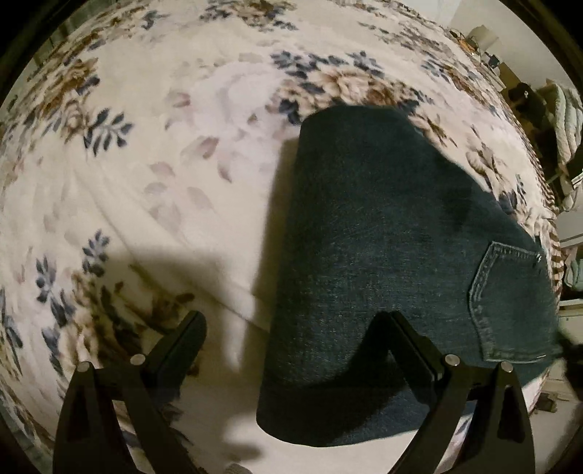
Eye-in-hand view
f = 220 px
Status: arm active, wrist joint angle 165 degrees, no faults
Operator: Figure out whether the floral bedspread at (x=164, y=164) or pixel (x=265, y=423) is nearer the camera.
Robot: pixel (x=265, y=423)
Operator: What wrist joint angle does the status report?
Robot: 165 degrees
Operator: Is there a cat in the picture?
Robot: no
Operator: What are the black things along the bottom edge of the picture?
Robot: the gripper's fingers
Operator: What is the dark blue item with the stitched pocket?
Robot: a folded denim garment
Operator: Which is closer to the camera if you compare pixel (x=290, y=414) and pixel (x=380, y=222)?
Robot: pixel (x=290, y=414)
